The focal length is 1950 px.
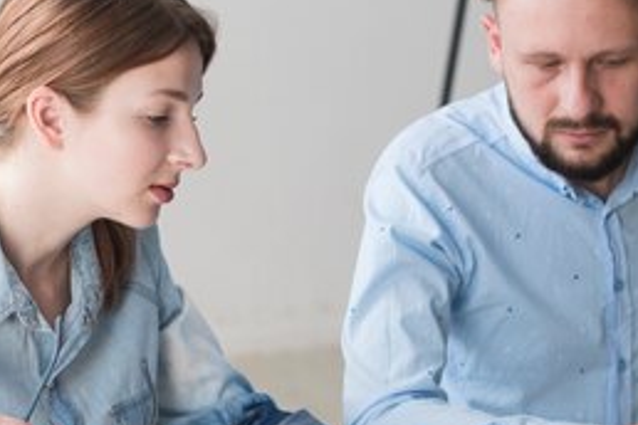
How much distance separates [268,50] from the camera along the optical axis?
4.11m

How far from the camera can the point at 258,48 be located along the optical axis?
13.5ft

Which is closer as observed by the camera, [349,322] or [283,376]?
[349,322]

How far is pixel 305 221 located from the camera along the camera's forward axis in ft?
14.0

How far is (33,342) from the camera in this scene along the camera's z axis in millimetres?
1767

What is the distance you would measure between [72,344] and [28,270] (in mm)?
80

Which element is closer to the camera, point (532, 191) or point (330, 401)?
point (532, 191)

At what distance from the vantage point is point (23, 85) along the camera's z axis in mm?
1747

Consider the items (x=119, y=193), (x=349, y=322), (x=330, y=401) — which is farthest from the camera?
(x=330, y=401)

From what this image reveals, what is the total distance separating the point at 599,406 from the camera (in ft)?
7.09

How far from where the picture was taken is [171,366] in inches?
75.6

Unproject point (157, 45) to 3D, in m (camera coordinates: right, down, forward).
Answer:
(-0.14, -0.15, 1.74)

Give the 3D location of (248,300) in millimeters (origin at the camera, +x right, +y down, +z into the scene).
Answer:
(-154, 192, 4255)

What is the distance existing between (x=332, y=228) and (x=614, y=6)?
7.58 ft

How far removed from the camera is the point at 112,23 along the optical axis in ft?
5.65

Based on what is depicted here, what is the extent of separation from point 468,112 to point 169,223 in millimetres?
2041

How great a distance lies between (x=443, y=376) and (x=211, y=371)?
0.35 metres

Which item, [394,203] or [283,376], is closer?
[394,203]

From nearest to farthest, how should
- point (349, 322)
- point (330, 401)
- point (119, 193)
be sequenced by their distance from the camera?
point (119, 193), point (349, 322), point (330, 401)

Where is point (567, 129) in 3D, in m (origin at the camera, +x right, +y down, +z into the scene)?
(0.26, -0.09, 2.04)

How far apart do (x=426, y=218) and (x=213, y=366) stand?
0.31 meters

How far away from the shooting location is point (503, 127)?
2.14 m

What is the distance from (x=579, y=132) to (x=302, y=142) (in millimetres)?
2177
